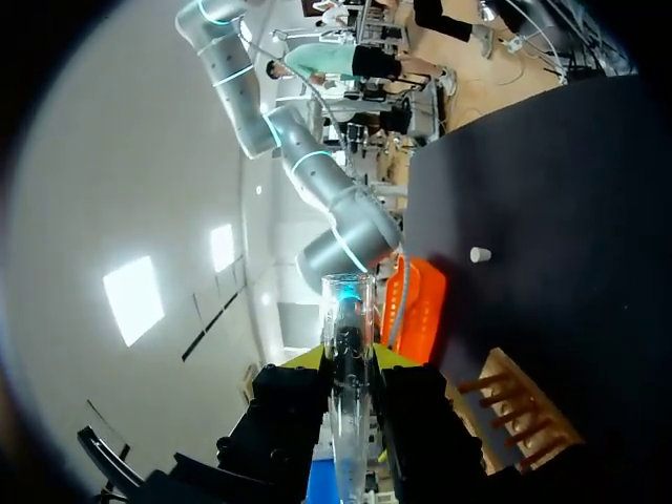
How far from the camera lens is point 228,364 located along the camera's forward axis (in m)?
2.835

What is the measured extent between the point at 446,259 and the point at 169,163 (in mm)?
2468

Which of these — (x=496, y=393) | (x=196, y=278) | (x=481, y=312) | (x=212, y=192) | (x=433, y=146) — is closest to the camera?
(x=496, y=393)

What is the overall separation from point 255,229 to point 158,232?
2.563 meters

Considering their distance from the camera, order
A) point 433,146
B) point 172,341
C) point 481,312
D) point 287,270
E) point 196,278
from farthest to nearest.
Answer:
point 287,270, point 196,278, point 172,341, point 433,146, point 481,312

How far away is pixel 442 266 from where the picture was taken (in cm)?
43.1

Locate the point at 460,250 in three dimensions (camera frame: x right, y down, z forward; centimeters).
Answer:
(20.1, -2.2, 36.1)

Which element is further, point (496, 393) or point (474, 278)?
point (474, 278)

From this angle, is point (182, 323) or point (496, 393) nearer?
point (496, 393)

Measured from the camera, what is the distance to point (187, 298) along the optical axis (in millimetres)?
2022

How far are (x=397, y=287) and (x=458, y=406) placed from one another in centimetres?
36.5

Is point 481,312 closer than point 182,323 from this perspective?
Yes

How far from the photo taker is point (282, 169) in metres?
4.774

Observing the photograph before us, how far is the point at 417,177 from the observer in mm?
562

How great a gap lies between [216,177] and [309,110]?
1723mm

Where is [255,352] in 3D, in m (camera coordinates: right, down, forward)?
(-1.871, 1.831, 4.042)

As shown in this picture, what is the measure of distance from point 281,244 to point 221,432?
4.256 meters

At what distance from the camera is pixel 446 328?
1.308ft

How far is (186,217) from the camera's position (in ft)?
6.506

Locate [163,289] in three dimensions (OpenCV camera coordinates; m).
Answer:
(-1.776, 0.254, 1.603)

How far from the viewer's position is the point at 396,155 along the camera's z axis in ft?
10.936

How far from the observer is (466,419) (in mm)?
167

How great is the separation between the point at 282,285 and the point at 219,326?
9.367 feet
